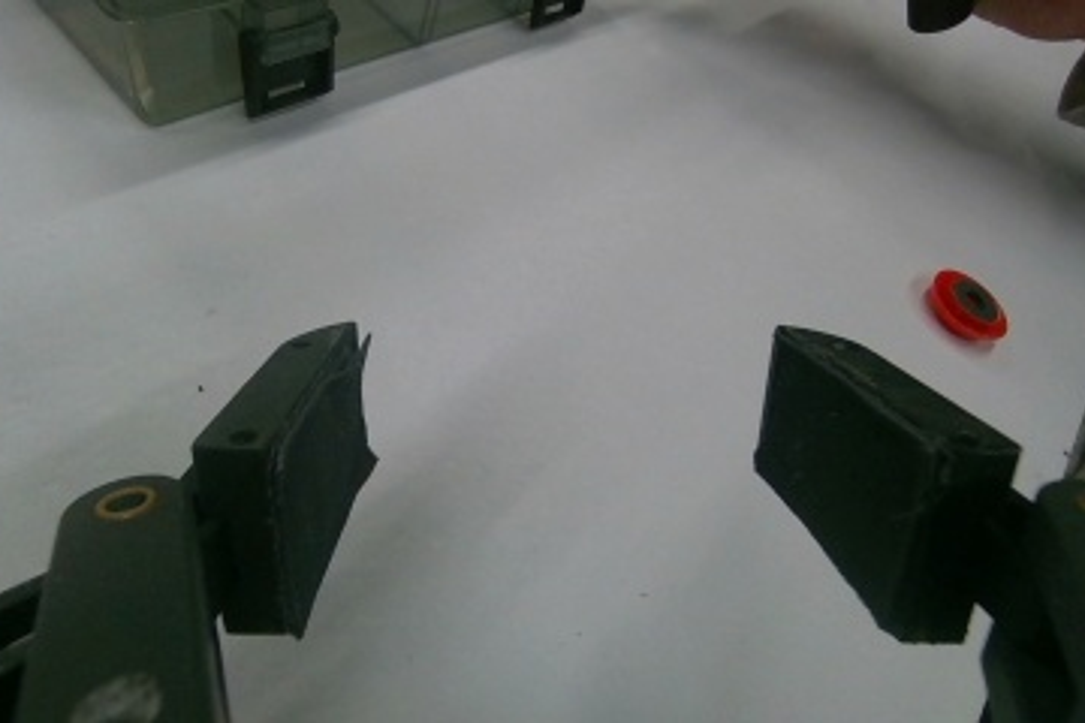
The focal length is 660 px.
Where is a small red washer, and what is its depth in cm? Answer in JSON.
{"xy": [965, 308], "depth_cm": 21.8}
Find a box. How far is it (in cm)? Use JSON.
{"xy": [185, 52], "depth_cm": 15.9}
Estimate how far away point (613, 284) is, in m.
0.19
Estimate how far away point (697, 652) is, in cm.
14.0
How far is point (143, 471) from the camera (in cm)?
12.8
